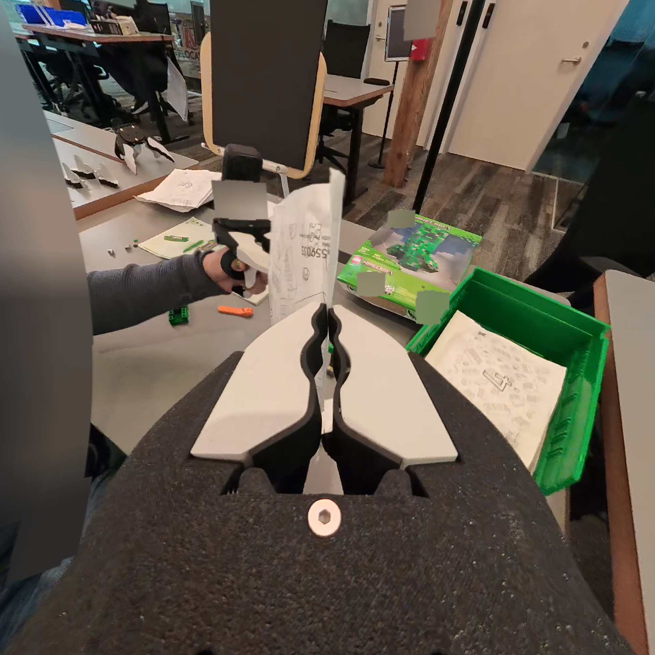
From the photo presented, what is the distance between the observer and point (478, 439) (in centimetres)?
6.7

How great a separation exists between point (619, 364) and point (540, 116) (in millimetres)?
3660

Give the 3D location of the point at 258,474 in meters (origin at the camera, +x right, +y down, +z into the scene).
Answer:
(-0.015, 0.031, 0.059)

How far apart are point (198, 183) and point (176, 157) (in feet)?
1.069

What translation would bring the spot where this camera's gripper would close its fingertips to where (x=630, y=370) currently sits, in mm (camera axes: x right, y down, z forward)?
(449, 74, 264)

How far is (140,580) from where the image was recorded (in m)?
0.042

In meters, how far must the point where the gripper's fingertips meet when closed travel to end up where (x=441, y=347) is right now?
0.354

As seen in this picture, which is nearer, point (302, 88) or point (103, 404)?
point (103, 404)

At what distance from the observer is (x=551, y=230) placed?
225.0 cm

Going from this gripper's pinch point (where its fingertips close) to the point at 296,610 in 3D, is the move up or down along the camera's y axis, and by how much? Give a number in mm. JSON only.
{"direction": "down", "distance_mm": 50}

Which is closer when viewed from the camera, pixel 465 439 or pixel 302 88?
pixel 465 439

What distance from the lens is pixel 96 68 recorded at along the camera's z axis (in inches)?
123.09

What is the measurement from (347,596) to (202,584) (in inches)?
0.86

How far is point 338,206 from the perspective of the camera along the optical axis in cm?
12.2

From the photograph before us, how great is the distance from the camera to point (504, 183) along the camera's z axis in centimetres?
283.2

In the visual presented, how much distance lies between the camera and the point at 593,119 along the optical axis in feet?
8.688

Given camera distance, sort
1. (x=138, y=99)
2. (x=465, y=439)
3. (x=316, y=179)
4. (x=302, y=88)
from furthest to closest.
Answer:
(x=138, y=99) → (x=316, y=179) → (x=302, y=88) → (x=465, y=439)

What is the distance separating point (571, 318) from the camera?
0.441m

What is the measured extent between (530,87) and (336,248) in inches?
156.96

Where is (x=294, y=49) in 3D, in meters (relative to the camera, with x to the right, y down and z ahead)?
(-0.066, -0.554, 0.548)

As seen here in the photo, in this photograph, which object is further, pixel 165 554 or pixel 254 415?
pixel 254 415

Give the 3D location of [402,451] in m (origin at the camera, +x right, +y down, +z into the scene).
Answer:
(0.017, 0.029, 0.064)

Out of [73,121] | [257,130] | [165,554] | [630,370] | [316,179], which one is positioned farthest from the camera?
[316,179]

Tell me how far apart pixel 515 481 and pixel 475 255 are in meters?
2.195

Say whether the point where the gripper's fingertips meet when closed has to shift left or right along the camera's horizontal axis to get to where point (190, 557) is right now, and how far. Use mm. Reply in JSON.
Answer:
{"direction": "left", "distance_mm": 22}

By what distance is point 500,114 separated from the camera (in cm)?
292.6

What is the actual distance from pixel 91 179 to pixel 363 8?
383.8cm
